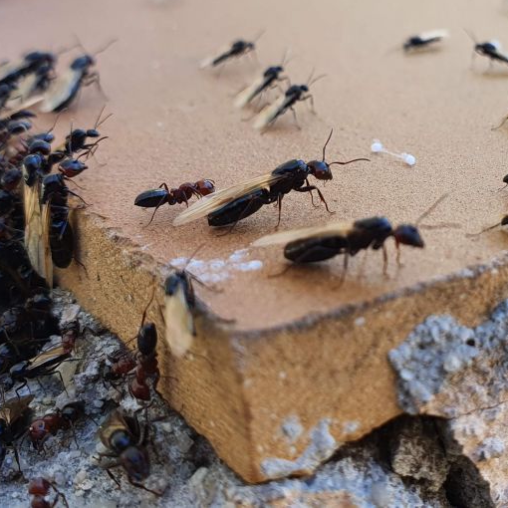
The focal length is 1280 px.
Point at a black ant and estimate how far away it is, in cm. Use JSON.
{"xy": [263, 192], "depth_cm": 10.6}
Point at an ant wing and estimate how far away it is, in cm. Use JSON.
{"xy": [223, 198], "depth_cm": 10.6}
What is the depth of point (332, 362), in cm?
9.2
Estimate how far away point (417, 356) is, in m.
0.09
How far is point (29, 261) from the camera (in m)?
0.12
